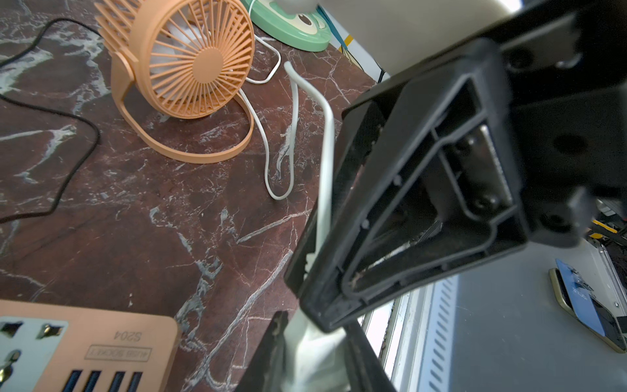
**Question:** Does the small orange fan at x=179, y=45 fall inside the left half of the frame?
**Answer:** yes

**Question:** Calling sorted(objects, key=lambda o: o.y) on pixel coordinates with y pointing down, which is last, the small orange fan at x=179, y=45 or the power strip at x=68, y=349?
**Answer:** the power strip

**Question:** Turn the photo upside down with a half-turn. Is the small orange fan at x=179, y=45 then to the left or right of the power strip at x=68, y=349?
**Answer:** left

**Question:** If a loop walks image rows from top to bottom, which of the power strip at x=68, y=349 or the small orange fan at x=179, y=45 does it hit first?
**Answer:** the small orange fan

